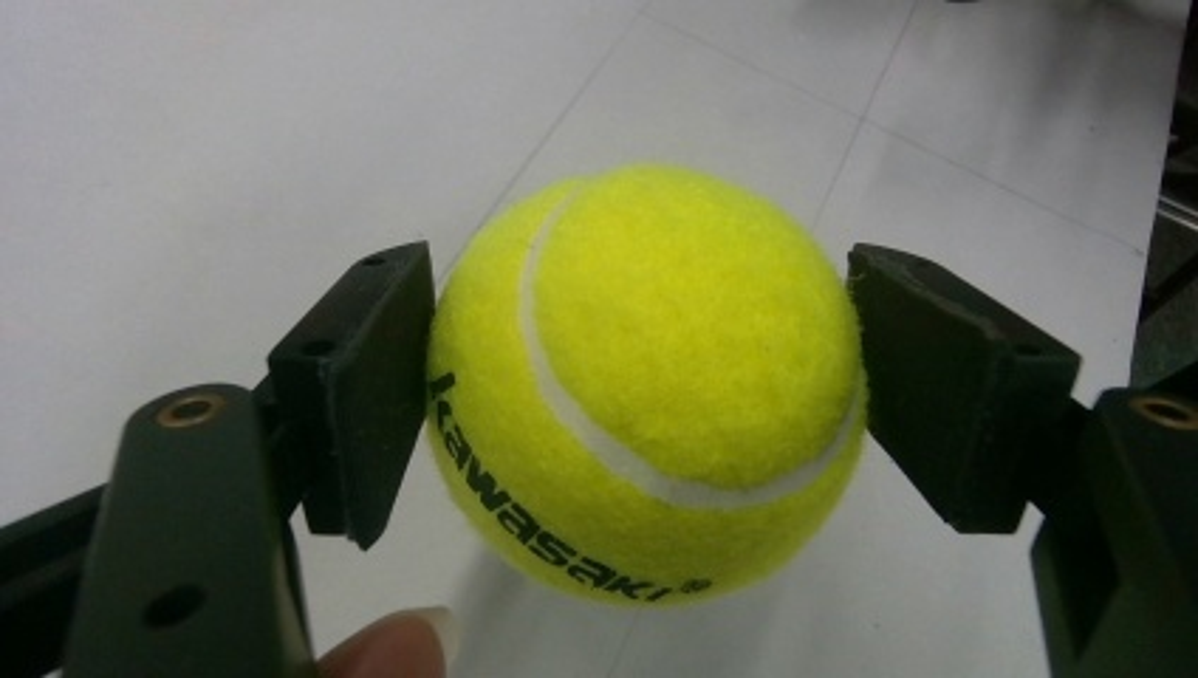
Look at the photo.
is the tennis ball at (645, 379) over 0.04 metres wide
Yes

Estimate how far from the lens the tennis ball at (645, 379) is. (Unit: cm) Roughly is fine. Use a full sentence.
In this image, the depth of the tennis ball at (645, 379) is roughly 8 centimetres.

